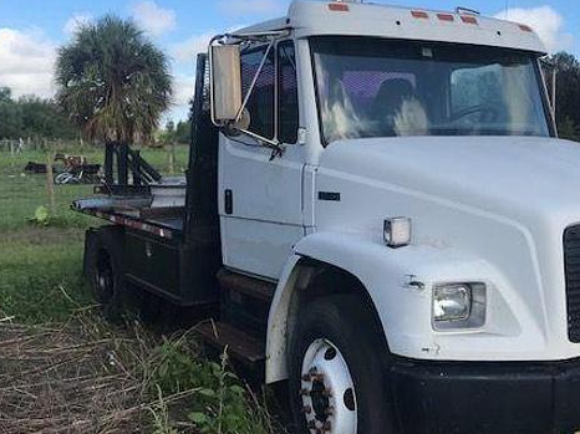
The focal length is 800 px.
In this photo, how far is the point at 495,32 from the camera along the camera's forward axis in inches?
204

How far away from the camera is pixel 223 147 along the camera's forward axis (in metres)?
5.60

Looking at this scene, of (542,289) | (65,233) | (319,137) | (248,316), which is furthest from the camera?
(65,233)

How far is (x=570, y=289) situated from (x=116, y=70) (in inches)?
1023

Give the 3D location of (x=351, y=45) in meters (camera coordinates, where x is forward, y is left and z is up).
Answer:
(4.75, -0.37, 1.03)

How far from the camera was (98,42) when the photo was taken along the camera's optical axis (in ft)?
92.0

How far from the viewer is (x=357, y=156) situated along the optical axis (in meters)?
4.32

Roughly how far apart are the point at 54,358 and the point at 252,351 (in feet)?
6.58

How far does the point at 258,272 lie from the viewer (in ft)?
17.3

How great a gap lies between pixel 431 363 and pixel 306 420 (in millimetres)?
1002

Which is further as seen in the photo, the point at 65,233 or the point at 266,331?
the point at 65,233

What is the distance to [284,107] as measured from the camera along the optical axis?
485 centimetres

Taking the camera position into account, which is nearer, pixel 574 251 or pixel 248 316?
pixel 574 251

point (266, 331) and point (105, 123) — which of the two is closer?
point (266, 331)

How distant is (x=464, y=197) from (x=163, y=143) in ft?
86.5

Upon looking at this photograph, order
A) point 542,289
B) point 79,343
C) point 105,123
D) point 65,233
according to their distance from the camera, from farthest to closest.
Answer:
1. point 105,123
2. point 65,233
3. point 79,343
4. point 542,289

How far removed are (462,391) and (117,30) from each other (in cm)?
2680

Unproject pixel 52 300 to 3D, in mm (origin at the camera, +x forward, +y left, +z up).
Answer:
(8479, 2476, -870)

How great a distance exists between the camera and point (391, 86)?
477cm

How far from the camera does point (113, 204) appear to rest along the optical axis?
26.2 ft

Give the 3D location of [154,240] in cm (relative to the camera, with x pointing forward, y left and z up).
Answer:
(660, 110, -19)

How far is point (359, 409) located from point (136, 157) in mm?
5379

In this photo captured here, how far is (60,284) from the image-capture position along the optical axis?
919cm
